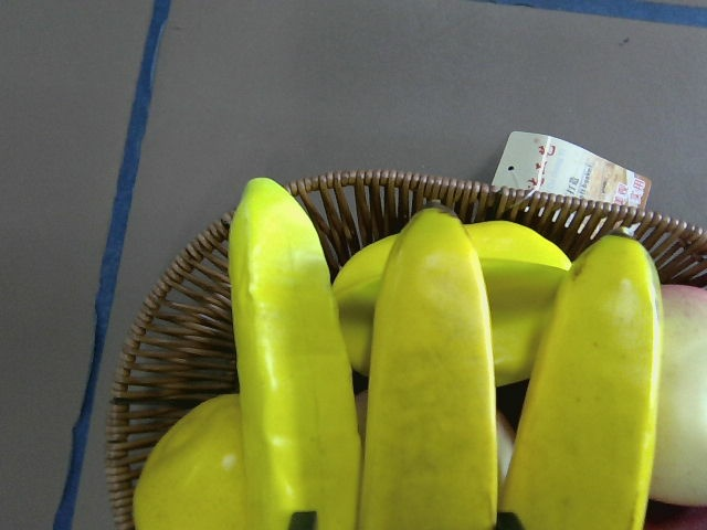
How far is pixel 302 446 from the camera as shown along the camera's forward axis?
0.16 metres

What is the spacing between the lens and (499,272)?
18.5 cm

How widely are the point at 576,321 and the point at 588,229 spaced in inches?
2.87

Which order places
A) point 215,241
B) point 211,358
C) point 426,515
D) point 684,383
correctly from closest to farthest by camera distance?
1. point 426,515
2. point 684,383
3. point 215,241
4. point 211,358

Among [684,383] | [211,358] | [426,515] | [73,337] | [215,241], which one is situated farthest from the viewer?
[73,337]

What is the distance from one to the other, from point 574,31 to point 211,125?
194 mm

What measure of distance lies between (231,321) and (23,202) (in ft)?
0.46

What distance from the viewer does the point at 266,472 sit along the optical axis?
0.515 ft

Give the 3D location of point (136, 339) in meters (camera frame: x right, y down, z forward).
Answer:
(-0.096, 0.033, 0.223)

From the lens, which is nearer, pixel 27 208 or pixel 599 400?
pixel 599 400

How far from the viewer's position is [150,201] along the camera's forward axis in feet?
0.89

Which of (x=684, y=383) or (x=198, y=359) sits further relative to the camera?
(x=198, y=359)

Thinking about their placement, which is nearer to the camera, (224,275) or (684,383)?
(684,383)

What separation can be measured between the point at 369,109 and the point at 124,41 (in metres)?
0.14

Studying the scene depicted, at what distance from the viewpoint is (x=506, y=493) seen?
0.16 m

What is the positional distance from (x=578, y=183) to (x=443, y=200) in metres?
0.08

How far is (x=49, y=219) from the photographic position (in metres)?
0.28

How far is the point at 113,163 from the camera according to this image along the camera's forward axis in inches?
10.85

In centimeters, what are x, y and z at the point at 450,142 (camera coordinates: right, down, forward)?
(4.9, -6.2, 26.2)

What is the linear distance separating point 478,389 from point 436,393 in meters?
0.01

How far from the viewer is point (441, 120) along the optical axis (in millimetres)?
263

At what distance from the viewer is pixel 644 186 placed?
0.25 m

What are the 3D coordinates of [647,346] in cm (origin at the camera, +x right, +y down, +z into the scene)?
(8.6, 2.4, 14.9)
